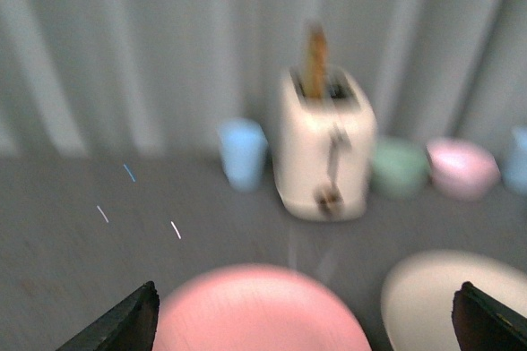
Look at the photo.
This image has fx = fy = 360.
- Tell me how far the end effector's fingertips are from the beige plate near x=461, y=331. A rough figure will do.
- roughly 4 cm
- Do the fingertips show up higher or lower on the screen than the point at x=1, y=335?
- Higher.
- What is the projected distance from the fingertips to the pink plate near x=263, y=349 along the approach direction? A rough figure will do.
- About 18 cm.
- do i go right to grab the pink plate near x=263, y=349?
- Nope.
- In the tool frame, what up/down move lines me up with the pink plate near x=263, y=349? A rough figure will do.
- Down by 24 cm.
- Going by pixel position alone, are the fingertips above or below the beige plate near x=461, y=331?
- Above.
